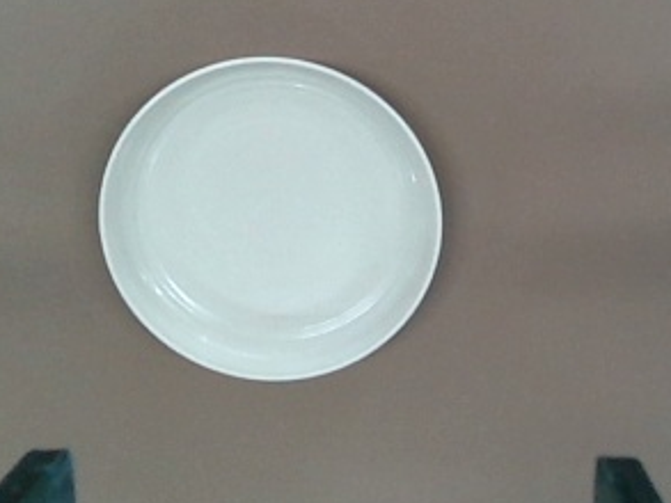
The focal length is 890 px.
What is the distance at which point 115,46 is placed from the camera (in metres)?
0.515

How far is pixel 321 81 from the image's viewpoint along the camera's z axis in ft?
1.642

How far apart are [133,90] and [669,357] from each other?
372mm

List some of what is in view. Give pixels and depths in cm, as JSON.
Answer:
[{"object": "beige plate", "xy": [273, 218], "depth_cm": 54.1}]

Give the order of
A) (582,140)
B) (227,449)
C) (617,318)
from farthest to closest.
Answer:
(227,449) → (617,318) → (582,140)

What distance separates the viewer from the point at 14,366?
1.951ft

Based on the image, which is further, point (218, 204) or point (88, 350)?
point (88, 350)

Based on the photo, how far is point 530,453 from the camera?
594 mm

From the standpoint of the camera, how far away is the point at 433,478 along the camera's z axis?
60.5 cm

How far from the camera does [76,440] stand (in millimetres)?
612

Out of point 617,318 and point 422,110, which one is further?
point 617,318

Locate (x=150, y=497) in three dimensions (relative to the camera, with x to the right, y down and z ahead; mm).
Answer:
(-123, 163, 623)

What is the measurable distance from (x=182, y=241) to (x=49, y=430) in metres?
0.167

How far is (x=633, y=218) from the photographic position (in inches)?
20.93

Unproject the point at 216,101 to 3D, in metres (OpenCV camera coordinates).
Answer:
(-0.069, -0.088, 0.515)

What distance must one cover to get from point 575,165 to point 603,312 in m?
0.098

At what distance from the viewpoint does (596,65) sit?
0.500 meters

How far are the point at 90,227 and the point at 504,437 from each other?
0.974 ft
